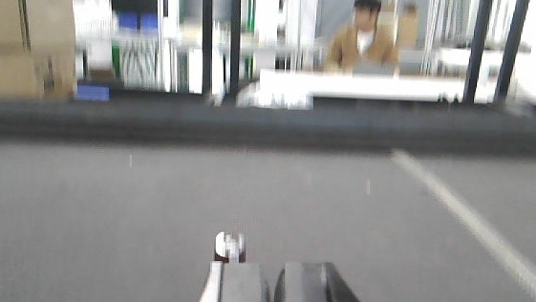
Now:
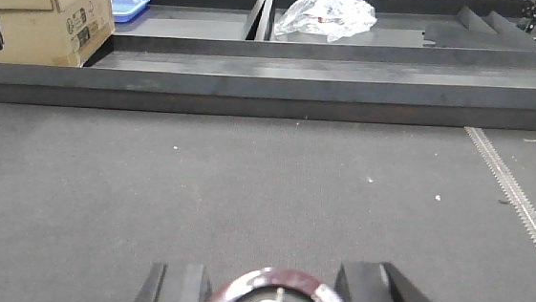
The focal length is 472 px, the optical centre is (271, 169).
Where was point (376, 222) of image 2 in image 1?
[315, 200]
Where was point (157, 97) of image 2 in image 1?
[114, 126]
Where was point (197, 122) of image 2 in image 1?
[151, 148]
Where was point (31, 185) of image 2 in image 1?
out of view
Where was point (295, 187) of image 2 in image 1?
[242, 182]
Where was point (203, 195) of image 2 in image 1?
[156, 186]
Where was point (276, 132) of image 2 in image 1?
[225, 153]
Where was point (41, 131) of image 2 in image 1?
out of view
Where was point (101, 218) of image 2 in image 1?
[55, 198]
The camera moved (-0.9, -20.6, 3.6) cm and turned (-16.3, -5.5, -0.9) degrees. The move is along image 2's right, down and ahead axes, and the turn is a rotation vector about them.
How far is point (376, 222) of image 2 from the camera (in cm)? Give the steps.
Same point in image 1: (315, 200)
Lens distortion: small
Without the rotation = (315, 200) rotated by (16.3, 5.5, 0.9) degrees = (364, 64)
Disparity in y = 64 - 222 = -158 px
Pixels from centre = 64 - 169 = -105 px
Depth = (focal length * move down - pixels from centre * move ahead) / disparity = (472 * (-20.6) - (-105) * 3.6) / (-158) = (-9723.2 - (-378)) / (-158) = -9345.2 / (-158) = 59.1 cm
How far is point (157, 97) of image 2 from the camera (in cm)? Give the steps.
Same point in image 1: (114, 126)
Lens distortion: small
Without the rotation = (114, 126) rotated by (16.3, 5.5, 0.9) degrees = (156, -16)
Disparity in y = -16 - 97 = -113 px
Pixels from centre = -16 - 169 = -185 px
Depth = (focal length * move down - pixels from centre * move ahead) / disparity = (472 * (-20.6) - (-185) * 3.6) / (-113) = (-9723.2 - (-666)) / (-113) = -9057.2 / (-113) = 80.2 cm
